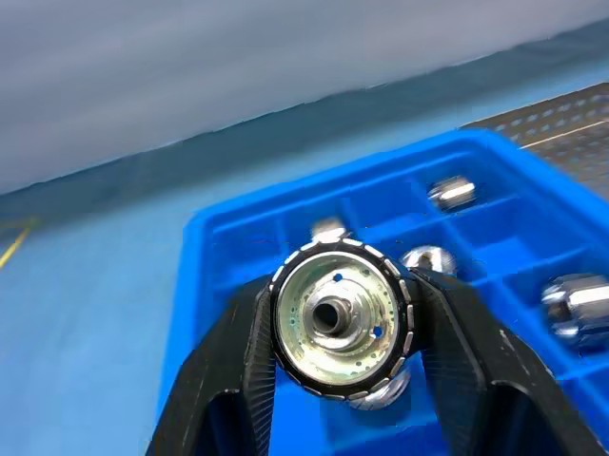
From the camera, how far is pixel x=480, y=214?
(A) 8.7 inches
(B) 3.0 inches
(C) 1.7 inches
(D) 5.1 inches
(A)
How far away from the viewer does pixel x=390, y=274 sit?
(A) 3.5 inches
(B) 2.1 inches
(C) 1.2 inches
(A)
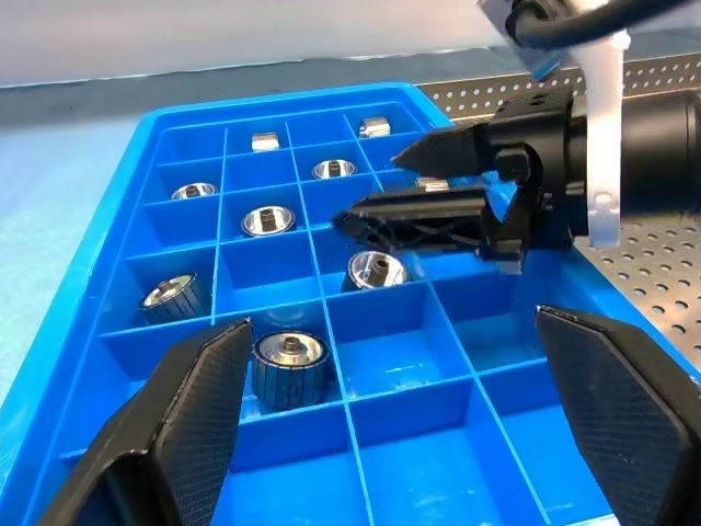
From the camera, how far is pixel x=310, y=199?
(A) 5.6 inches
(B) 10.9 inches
(B)
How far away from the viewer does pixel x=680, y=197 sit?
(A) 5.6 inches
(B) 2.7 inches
(A)
